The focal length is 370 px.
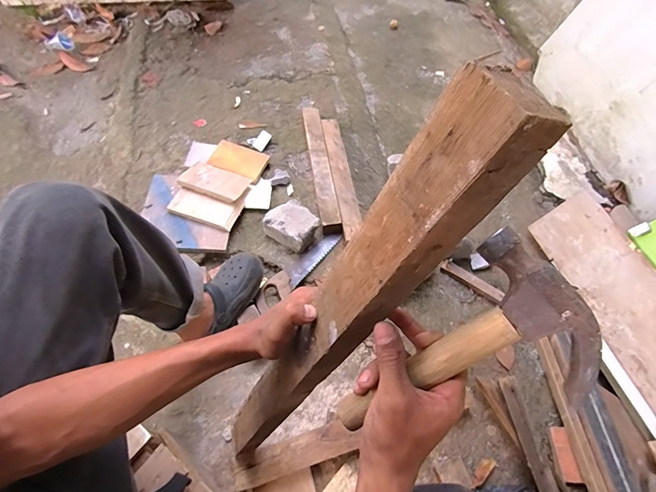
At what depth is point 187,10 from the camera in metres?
1.70

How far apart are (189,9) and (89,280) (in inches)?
68.64

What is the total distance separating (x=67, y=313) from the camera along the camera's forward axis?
408 mm

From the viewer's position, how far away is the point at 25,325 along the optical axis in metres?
0.38

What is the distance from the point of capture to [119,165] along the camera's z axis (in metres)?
1.16

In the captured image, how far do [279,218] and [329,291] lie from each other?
67.9cm

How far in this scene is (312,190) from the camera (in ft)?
3.77

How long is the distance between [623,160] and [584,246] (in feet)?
1.45

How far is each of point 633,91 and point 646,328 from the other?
0.79 m

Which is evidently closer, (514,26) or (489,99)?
(489,99)

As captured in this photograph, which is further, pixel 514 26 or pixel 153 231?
pixel 514 26

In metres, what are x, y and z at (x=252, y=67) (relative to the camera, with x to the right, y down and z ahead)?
(-0.304, -0.724, 1.498)

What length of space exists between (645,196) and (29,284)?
145.2cm

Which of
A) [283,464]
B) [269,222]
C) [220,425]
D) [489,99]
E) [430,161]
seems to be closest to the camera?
[489,99]

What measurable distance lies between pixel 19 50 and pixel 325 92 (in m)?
1.23

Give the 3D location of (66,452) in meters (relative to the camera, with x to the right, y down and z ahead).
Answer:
(-0.246, 0.194, 0.347)

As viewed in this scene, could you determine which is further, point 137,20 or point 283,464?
point 137,20

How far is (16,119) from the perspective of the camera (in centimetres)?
124.8

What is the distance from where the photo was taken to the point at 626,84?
1181 millimetres

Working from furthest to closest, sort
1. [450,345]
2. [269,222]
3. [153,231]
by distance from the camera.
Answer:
[269,222] > [153,231] > [450,345]

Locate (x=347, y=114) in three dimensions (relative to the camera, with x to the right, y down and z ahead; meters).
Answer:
(0.073, -0.483, 1.354)

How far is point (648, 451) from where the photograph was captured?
0.74 metres

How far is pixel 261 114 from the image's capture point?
1.33 metres
